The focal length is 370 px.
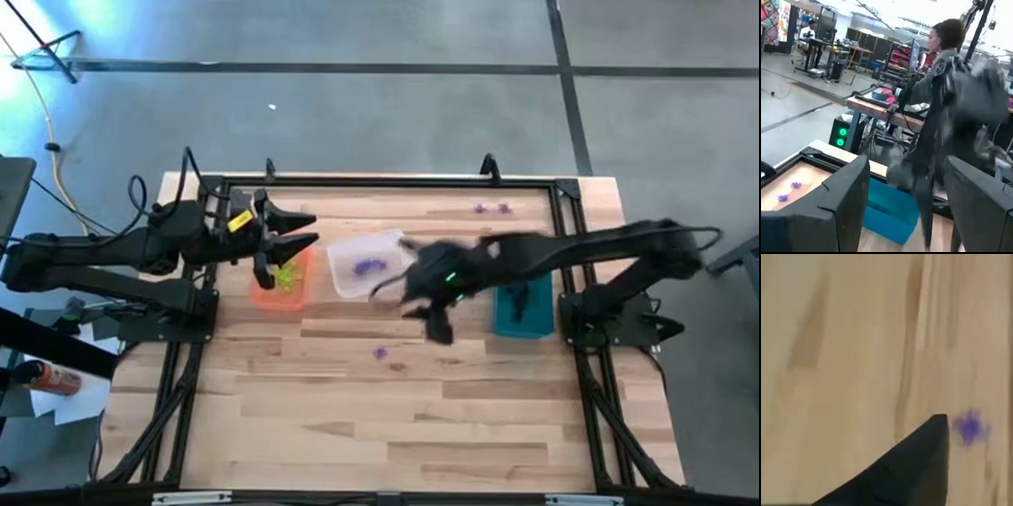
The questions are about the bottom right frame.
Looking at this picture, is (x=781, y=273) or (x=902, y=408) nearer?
(x=902, y=408)

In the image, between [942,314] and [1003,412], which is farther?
[942,314]

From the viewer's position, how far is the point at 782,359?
38.3 centimetres

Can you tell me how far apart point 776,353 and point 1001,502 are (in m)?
0.255

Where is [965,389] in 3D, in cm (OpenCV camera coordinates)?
(6.9, 0.8, 31.4)

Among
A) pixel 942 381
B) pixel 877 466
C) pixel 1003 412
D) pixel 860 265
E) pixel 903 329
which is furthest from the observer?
pixel 860 265

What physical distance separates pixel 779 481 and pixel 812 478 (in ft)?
0.096

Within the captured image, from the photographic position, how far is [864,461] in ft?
1.061

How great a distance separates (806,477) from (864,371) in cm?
10.3

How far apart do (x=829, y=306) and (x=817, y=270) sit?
49 mm

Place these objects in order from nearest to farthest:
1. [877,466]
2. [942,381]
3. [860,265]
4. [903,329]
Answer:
[877,466] → [942,381] → [903,329] → [860,265]

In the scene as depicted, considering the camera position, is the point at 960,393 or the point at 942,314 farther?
the point at 942,314

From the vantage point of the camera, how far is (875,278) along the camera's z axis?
38.2 centimetres

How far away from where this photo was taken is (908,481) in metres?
0.067

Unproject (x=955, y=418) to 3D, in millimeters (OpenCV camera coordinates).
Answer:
(59, 33, 309)

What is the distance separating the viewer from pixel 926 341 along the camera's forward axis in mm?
341

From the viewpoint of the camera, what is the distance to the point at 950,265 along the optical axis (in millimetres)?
360

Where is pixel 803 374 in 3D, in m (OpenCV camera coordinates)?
(-0.076, -0.005, 0.370)

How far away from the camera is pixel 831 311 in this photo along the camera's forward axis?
38.5 cm

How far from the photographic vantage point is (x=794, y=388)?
1.208 ft

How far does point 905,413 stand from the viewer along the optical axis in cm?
32.5

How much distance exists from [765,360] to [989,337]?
219mm

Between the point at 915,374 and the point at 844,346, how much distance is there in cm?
7.8
